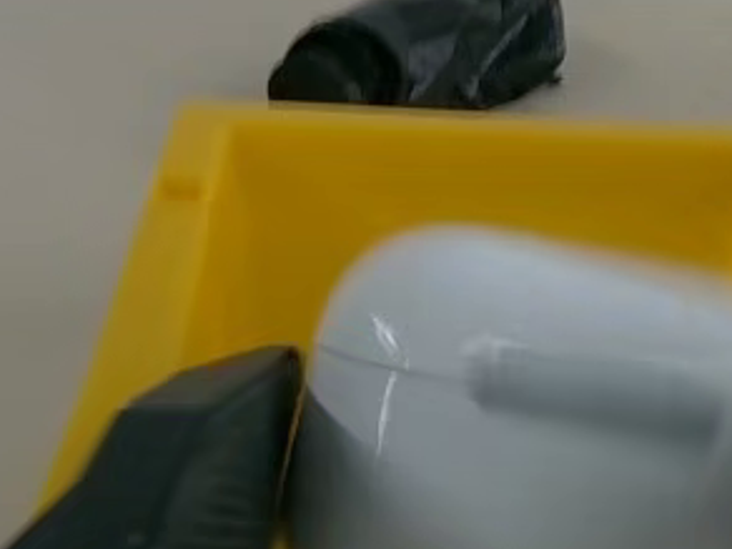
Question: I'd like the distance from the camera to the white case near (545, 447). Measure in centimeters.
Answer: 8.6 centimeters

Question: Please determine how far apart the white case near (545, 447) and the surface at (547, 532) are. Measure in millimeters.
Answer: 8 millimeters

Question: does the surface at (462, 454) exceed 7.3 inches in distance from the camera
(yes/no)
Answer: no

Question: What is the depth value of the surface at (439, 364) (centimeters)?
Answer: 8.9 centimeters

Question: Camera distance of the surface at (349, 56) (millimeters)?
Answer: 380 millimeters

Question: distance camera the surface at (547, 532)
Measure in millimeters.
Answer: 87 millimeters

